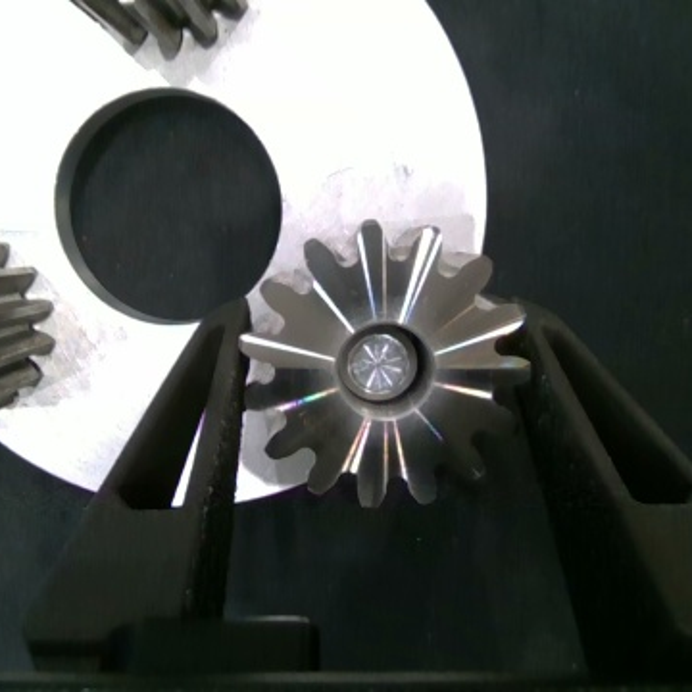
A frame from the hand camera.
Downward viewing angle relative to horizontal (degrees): 80°
